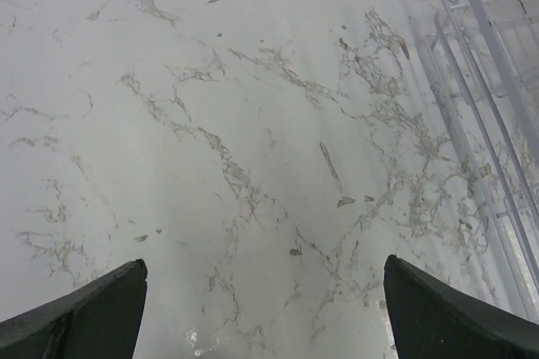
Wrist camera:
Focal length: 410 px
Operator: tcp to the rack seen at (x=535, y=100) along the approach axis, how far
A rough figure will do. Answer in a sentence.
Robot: Moving straight along its axis, the tool tip reaches the level of the rack after 251 mm.
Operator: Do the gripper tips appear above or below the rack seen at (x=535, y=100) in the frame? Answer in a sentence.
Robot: In the frame, the gripper tips are below the rack seen at (x=535, y=100).
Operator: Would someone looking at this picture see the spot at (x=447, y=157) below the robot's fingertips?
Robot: No.
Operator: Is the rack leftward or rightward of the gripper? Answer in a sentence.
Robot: To grasp the rack, the jaws have to slide right.
